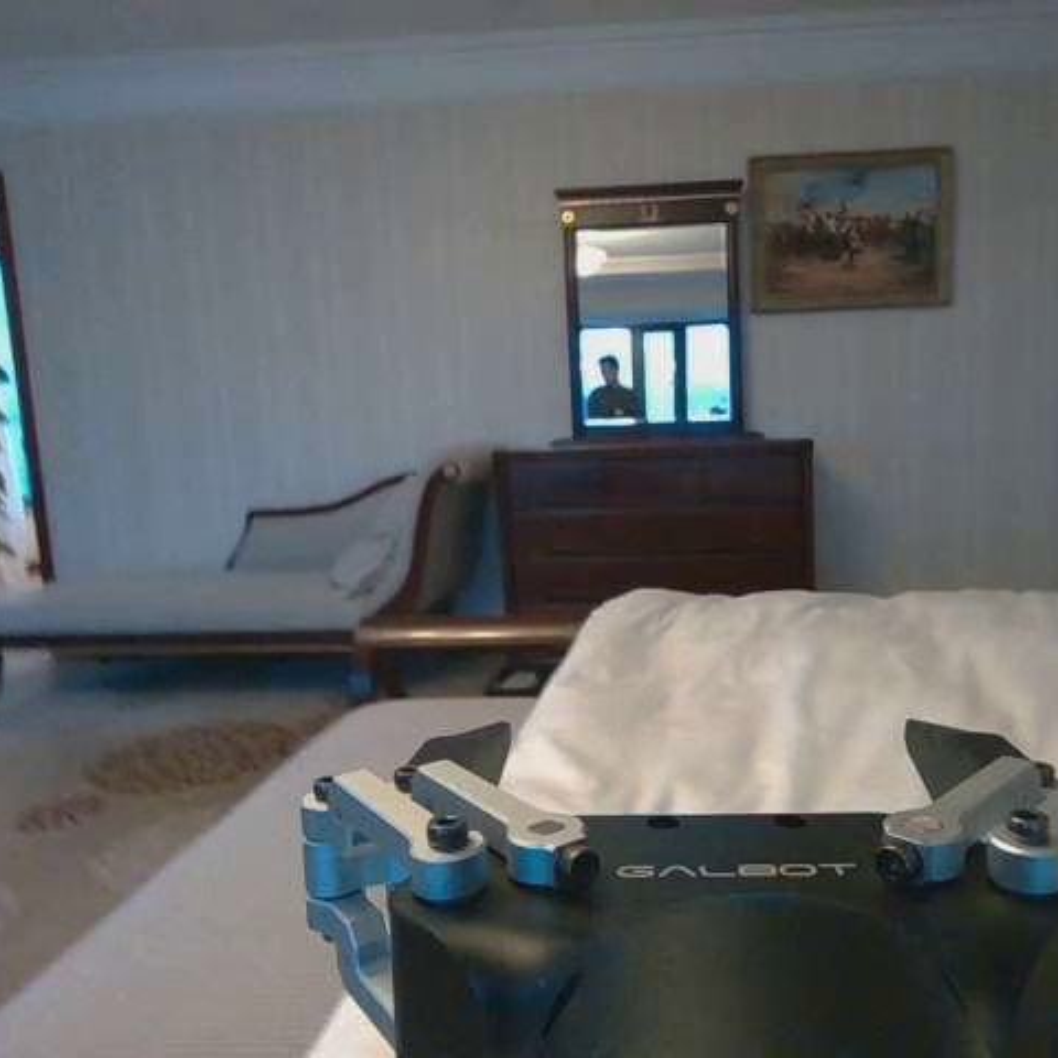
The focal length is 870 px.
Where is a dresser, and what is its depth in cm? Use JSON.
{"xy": [691, 516], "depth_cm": 313.1}
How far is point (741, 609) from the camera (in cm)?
151.6
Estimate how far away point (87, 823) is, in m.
2.18
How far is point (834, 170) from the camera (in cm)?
340.6
